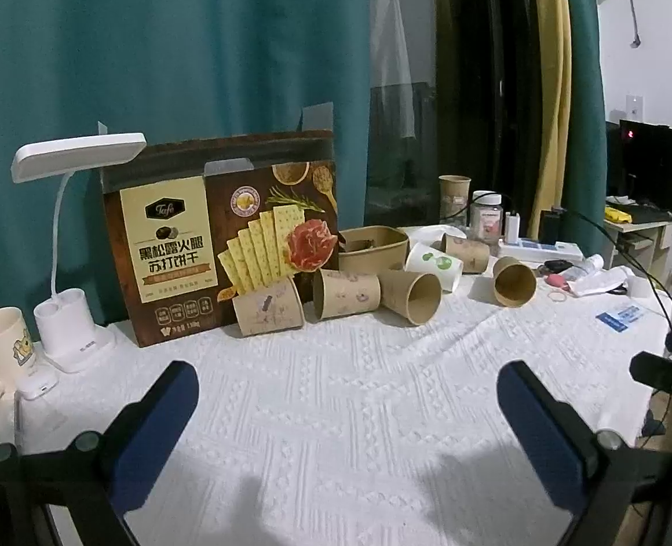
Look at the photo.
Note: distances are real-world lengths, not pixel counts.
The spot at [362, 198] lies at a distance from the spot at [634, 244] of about 118.8 cm.
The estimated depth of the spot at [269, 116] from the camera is 56.4 cm.
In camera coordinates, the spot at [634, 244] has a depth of 104.3 cm.
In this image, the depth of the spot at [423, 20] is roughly 119.0 cm.
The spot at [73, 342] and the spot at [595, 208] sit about 138.8 cm from each other.
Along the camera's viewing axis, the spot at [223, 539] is 20.2 cm out.
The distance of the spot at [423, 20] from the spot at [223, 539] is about 166.1 cm.
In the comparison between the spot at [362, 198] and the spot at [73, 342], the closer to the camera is the spot at [73, 342].
